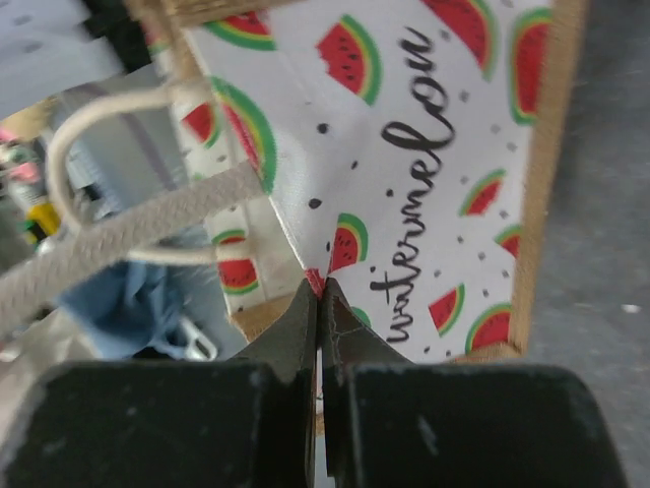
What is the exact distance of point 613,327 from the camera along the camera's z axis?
31.4 centimetres

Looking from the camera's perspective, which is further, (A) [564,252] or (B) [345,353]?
(A) [564,252]

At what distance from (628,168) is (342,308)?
0.860 feet

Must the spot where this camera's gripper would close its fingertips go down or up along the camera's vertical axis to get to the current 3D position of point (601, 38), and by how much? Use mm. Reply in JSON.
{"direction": "up", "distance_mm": 146}

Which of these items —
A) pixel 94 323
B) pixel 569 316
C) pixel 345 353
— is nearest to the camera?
pixel 345 353

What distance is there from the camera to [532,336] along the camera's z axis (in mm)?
357

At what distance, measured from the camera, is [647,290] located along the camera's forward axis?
289 mm

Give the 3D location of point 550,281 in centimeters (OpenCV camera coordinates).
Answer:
(18.8, 3.0, 32.7)

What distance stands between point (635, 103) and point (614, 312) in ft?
0.518

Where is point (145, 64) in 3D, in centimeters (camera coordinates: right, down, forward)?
(-14.6, -14.8, 32.1)

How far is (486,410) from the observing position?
3.1cm

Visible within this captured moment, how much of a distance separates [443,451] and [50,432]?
0.099ft

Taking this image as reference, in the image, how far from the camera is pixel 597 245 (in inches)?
11.62

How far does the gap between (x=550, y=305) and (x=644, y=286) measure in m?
0.066

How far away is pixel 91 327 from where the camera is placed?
25.41 inches

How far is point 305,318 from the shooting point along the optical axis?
0.335 ft

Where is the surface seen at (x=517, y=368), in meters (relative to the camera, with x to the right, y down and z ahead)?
(0.016, 0.011, 0.034)

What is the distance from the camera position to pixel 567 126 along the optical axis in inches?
10.83

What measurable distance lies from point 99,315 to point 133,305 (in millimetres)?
61

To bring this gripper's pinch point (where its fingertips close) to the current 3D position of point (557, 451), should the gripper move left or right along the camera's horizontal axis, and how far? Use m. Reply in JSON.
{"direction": "right", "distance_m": 0.019}

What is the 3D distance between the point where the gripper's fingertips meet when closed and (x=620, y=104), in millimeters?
244

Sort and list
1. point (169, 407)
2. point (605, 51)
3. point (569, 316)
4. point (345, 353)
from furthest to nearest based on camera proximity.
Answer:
point (569, 316), point (605, 51), point (345, 353), point (169, 407)

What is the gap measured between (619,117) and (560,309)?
158 mm

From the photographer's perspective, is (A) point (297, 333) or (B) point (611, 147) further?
(B) point (611, 147)

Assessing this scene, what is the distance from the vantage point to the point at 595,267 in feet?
0.993

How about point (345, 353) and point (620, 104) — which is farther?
point (620, 104)

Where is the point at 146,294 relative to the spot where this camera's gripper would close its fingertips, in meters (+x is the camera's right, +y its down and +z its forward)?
(-0.327, 0.074, 0.580)
